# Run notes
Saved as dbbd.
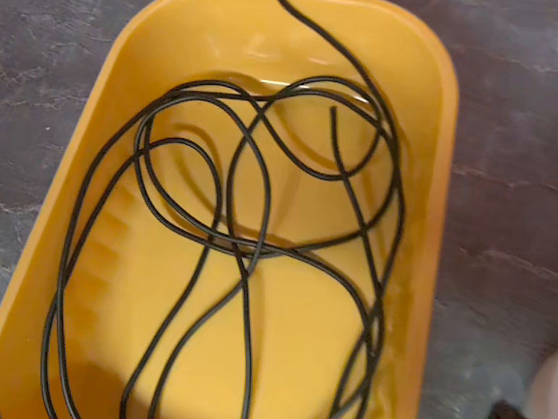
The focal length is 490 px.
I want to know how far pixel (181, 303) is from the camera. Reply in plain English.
About 255 mm.
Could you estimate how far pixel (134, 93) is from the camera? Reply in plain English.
Pixel (134, 93) sits about 257 mm away.
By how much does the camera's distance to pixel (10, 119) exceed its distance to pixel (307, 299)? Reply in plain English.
Pixel (10, 119) sits 59 mm further back.
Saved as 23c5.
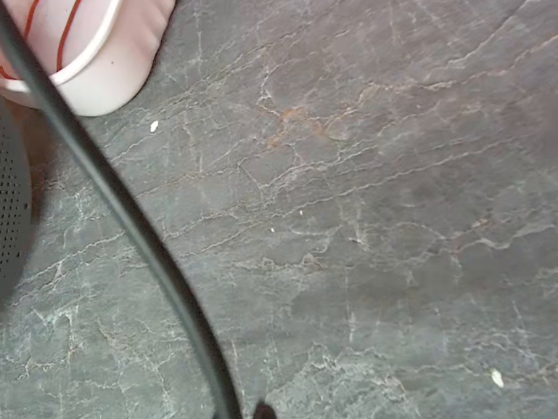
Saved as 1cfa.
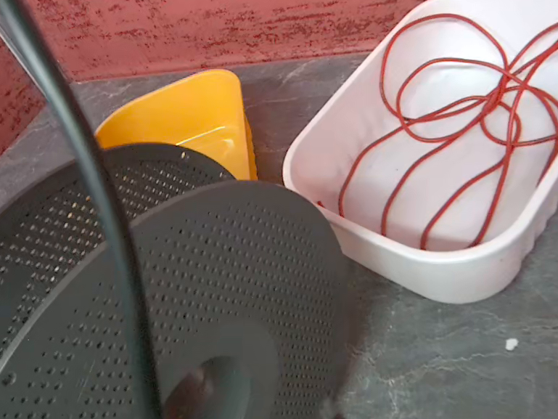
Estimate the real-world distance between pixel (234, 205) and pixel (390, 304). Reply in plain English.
Estimated: 180 mm.
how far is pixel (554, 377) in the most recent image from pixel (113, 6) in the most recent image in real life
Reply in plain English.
It comes to 616 mm.
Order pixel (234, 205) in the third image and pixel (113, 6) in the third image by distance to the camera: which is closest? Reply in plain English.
Pixel (234, 205) in the third image, by the look of it.
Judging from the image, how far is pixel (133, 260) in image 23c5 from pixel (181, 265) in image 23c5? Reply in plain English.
Looks like 34 mm.
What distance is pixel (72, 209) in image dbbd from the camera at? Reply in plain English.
225 mm or so.
